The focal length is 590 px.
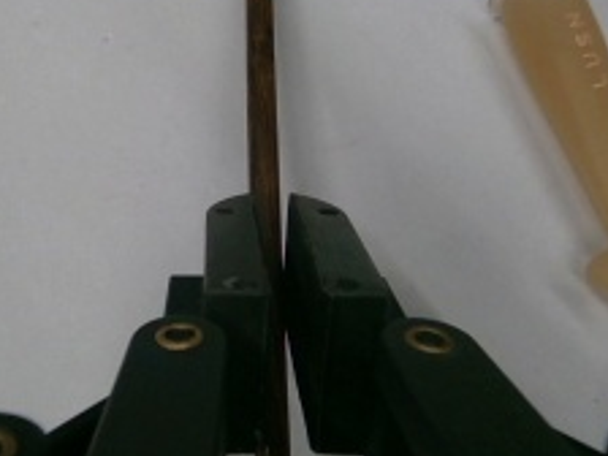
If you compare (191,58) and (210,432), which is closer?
(210,432)

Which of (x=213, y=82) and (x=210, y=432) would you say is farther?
(x=213, y=82)

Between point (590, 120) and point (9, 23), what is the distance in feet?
0.495

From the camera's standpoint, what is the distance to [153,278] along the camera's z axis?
132 mm

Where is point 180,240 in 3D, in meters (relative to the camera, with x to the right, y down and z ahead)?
(-0.029, 0.003, 0.135)

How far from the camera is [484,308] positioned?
0.134 m

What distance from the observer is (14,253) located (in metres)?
0.132

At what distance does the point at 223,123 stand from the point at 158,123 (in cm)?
1.7

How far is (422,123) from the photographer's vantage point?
14.9cm

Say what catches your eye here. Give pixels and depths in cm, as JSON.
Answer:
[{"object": "chopstick", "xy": [261, 47], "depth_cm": 14.8}, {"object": "pale-handled utensil", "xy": [606, 128], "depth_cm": 13.9}]

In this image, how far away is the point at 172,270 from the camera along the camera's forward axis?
133mm

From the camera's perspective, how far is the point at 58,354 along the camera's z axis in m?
0.124

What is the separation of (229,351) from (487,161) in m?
0.094

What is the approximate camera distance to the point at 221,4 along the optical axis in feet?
0.526

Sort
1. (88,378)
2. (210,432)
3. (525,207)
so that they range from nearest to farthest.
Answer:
(210,432)
(88,378)
(525,207)

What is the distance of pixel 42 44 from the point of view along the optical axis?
0.502 feet

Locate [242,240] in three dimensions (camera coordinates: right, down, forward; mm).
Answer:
(-9, 2, 87)

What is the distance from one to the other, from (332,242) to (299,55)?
0.272ft
